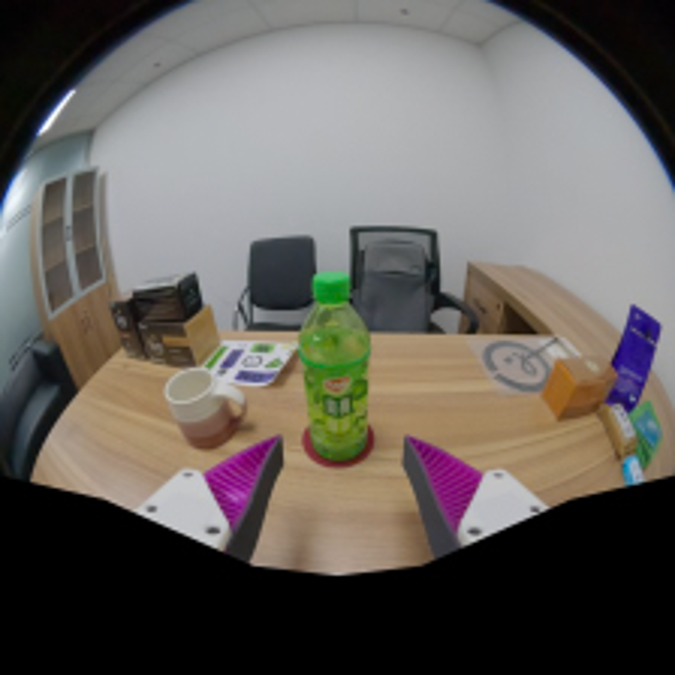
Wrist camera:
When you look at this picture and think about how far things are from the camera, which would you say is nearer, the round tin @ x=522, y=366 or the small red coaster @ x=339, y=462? The small red coaster.
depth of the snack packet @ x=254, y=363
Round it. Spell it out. Forty-six centimetres.
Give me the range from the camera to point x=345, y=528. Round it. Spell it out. Twenty centimetres.
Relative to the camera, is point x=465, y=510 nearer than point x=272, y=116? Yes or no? Yes.
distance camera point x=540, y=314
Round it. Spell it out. Sixty centimetres.
